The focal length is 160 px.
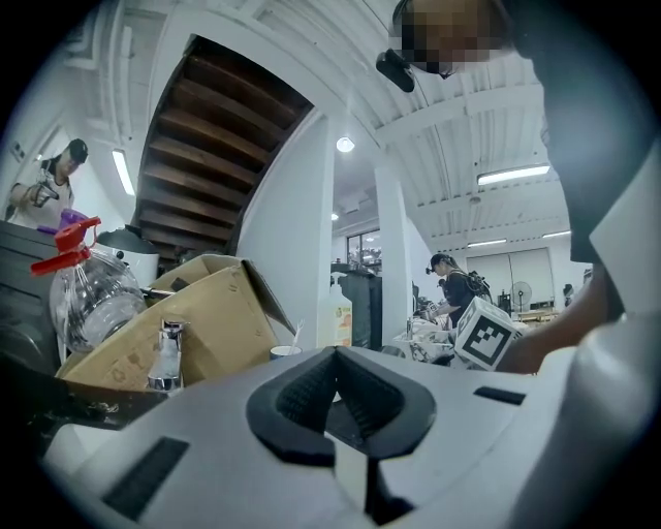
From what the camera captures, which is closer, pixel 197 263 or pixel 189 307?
pixel 189 307

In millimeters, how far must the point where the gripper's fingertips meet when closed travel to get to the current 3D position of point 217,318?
291

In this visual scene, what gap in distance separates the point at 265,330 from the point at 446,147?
2.564 m

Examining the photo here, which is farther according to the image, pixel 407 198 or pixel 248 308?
pixel 407 198

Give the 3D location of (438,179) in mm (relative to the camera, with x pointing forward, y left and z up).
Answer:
(2010, -1697, 1384)

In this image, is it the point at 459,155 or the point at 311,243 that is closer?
the point at 311,243

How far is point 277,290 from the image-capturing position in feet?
3.544

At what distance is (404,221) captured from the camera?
1476 millimetres

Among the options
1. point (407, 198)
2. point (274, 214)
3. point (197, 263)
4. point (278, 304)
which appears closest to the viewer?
point (278, 304)

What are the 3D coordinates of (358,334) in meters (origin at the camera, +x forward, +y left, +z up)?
(1.090, -0.200, -0.507)

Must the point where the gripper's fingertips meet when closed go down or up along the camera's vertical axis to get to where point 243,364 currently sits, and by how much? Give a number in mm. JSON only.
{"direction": "down", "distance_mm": 175}

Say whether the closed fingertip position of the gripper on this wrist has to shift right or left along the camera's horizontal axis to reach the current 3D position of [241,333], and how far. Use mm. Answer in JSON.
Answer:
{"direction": "left", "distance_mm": 208}

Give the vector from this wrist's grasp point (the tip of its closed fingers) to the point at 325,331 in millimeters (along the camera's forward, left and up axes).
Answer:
(330, 26, -140)

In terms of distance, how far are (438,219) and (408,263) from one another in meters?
2.644

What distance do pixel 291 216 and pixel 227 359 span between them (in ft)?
3.412

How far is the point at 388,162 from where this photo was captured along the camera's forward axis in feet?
5.240

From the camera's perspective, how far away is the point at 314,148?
1.135 metres

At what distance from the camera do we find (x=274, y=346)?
1.175 ft

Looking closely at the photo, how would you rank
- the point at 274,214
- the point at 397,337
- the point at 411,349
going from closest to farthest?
the point at 411,349 → the point at 397,337 → the point at 274,214

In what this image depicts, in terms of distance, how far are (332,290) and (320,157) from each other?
1.056 metres

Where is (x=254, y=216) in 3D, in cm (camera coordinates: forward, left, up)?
(179.0, 97.0, 62.2)

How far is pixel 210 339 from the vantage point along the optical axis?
9.97 inches

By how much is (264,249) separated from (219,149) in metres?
1.144

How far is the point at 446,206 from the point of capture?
8.202 feet

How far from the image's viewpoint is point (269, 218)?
4.721 ft

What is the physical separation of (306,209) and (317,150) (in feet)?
1.834

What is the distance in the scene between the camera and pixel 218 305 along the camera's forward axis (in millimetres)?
268
